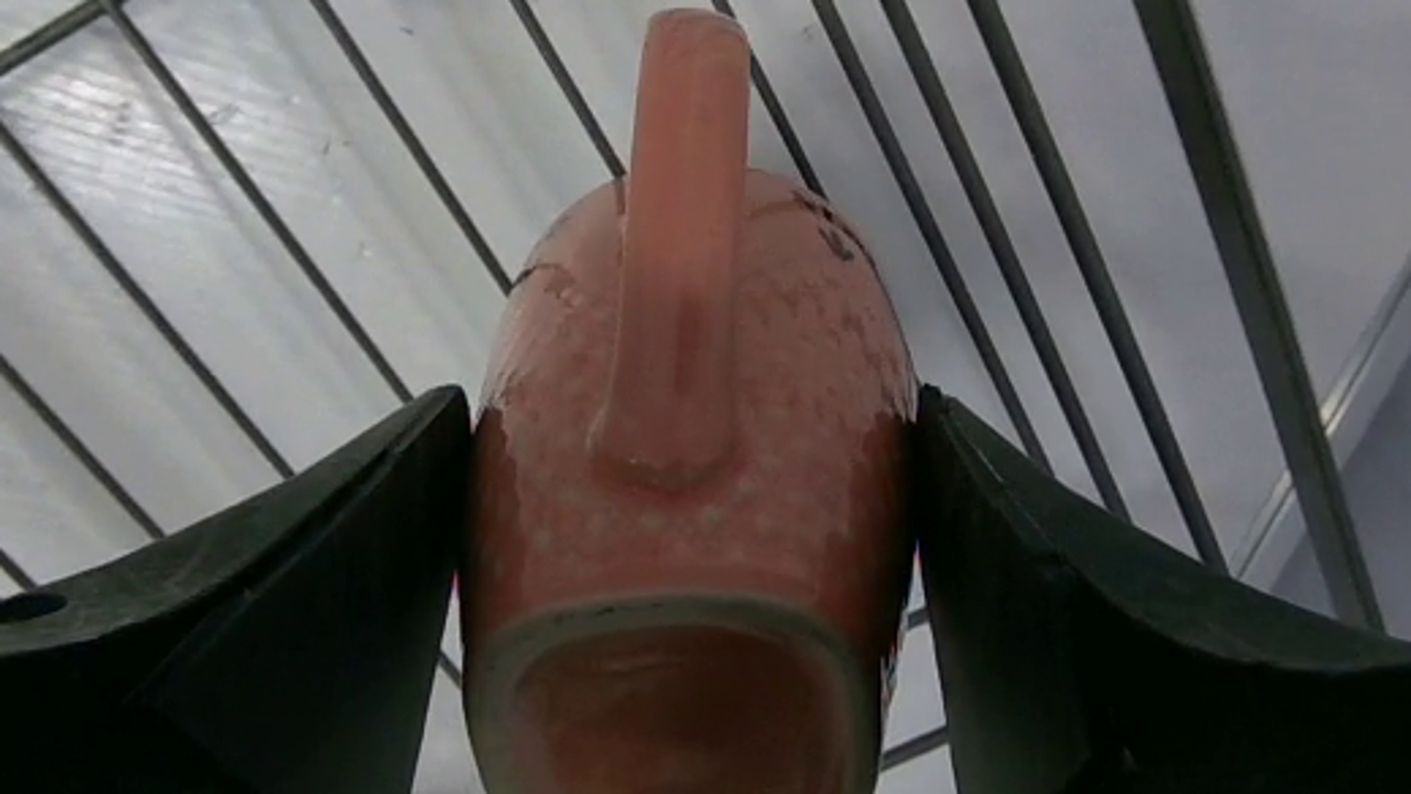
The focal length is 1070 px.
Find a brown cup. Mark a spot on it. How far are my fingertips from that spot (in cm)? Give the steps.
Where the fingertips would meet: at (690, 415), depth ≈ 14.9 cm
Brown cup: at (686, 575), depth ≈ 10.1 cm
Forward = object depth − fingertip depth = 10.1 − 14.9 = -4.8 cm
Right of the fingertips ≈ 0.1 cm
Down from the fingertips ≈ 0.9 cm
Distance = √(forward² + right² + down²) = √((-4.8)² + 0.1² + 0.9²) = 4.9 cm
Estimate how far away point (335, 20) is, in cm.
20.1
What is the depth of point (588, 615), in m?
0.101
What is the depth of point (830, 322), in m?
0.129
